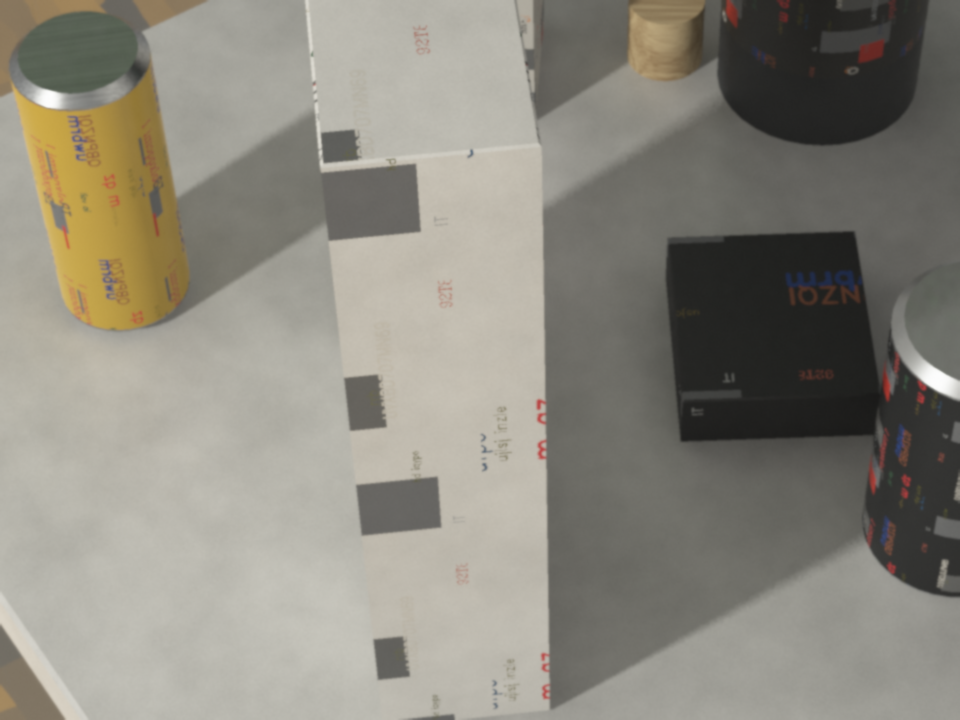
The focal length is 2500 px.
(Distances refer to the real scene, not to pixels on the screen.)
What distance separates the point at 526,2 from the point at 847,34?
133mm

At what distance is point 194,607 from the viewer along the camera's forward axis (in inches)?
36.73

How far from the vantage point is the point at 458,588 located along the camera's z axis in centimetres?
83.5

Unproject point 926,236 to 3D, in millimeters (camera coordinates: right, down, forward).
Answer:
(186, -52, 1042)

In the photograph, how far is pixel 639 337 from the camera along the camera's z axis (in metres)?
1.011

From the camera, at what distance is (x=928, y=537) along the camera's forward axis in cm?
89.7

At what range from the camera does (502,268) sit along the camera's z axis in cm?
71.5

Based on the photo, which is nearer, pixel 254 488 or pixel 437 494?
pixel 437 494

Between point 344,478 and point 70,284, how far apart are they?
140 mm

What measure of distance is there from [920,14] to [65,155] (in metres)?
0.363

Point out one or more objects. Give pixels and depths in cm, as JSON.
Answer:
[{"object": "can", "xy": [101, 168], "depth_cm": 94.4}]

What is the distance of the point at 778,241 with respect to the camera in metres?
1.007

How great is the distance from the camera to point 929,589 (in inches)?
36.21

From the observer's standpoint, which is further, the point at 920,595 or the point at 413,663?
the point at 920,595

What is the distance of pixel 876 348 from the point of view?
3.293 ft

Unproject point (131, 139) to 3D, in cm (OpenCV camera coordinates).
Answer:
(-13.1, -8.3, 94.1)

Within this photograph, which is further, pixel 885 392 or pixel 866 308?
pixel 866 308

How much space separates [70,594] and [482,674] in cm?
16.8
